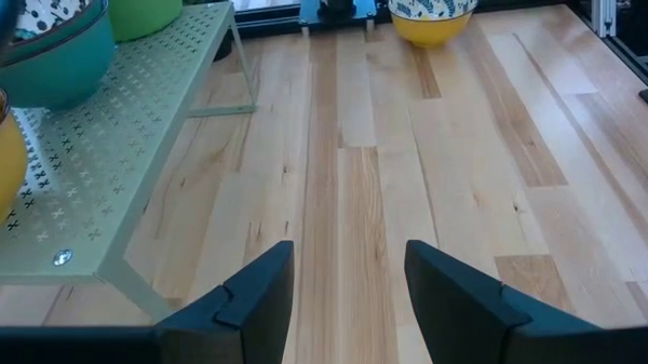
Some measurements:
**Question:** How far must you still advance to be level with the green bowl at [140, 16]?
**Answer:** 25.8 cm

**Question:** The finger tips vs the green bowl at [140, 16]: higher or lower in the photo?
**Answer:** lower

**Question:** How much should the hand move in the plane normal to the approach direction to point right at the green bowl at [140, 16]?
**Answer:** 17.5 cm left, 10.3 cm up

